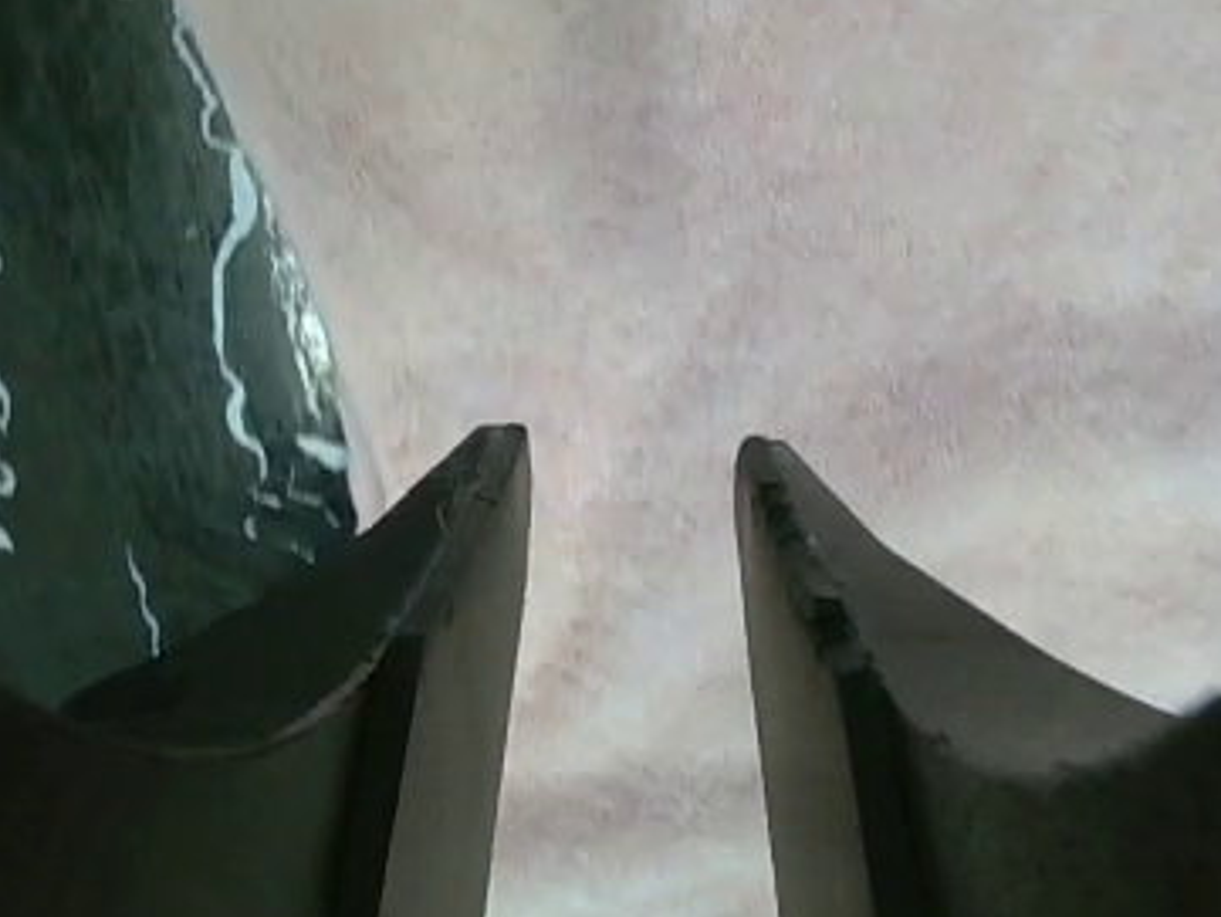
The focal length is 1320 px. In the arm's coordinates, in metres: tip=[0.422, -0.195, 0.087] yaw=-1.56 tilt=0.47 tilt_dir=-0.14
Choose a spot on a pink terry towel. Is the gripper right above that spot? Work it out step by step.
Pink terry towel: at (1134, 106)
Where the gripper would land: (602, 240)
Gap right in the picture ≈ 0.086 m
Gap up in the picture ≈ 0.023 m
Picture right, in the arm's axes = (cos(yaw), sin(yaw)) = (cos(-1.56), sin(-1.56)) = (0.011, -1.000)
Picture up, in the arm's axes = (-sin(yaw), cos(yaw)) = (1.000, 0.011)
Move = gap right × picture right + gap up × picture up = 0.086 × (0.011, -1.000) + 0.023 × (1.000, 0.011) = (0.024, -0.086) m
Target = tip + move = (0.422, -0.195) + (0.024, -0.086) = (0.446, -0.281) m
Length of the move = √(0.024² + (-0.086)²) = 0.089 m
Lined up (within 0.02 m)? 0.089 ≥ 0.02, so no
